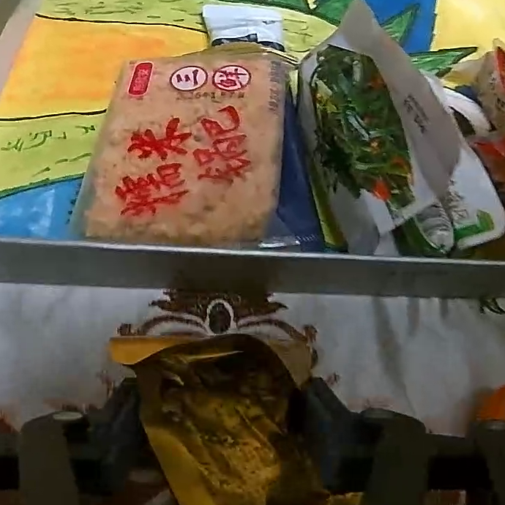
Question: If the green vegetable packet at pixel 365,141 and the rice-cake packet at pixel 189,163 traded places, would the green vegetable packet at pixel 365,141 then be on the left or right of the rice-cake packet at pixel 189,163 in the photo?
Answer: Left

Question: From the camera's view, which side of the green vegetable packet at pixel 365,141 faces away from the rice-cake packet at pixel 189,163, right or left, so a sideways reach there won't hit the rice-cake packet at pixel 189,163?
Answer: Right

